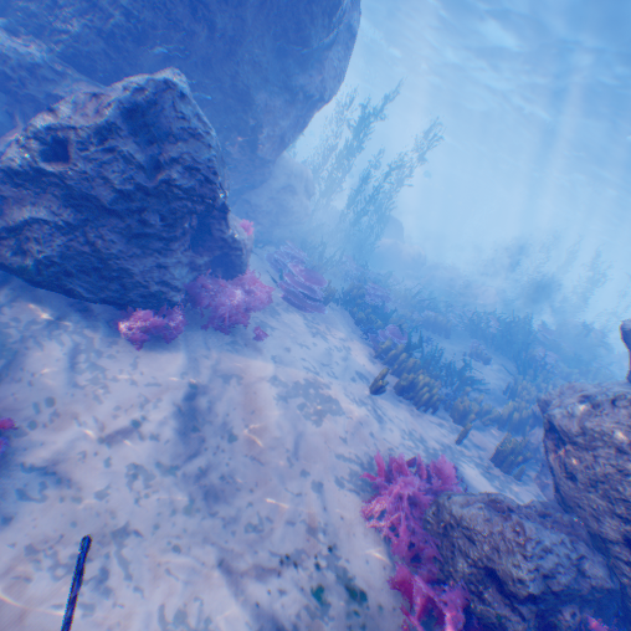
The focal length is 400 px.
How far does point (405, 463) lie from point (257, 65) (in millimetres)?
8477

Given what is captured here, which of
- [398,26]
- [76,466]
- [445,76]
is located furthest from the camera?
[445,76]

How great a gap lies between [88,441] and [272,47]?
8.50 m

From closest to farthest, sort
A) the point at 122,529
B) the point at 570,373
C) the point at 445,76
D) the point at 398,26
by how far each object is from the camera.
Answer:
the point at 122,529 < the point at 570,373 < the point at 398,26 < the point at 445,76

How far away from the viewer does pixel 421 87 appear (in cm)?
3443

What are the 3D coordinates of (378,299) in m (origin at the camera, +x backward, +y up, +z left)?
(-13.58, 0.53, -2.20)

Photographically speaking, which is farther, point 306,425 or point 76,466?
point 306,425

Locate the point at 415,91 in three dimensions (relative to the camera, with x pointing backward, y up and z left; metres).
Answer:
(-36.64, 20.81, -9.40)

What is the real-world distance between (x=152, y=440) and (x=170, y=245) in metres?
3.15

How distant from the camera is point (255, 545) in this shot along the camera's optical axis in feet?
16.0

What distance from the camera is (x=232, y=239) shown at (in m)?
8.09

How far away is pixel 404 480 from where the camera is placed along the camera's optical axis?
6.14 meters

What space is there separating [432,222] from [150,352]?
67.2 metres

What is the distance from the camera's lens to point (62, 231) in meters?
5.98

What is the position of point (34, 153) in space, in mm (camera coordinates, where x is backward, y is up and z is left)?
(-5682, 2183, 3771)

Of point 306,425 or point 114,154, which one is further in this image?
point 306,425

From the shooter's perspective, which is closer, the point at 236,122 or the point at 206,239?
the point at 206,239

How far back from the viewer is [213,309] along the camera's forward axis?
789 cm

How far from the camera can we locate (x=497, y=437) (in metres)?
9.72

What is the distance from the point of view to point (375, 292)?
44.0ft

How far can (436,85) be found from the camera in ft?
103

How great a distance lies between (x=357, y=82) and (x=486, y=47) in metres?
30.4

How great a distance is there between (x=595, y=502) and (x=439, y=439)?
12.0 ft
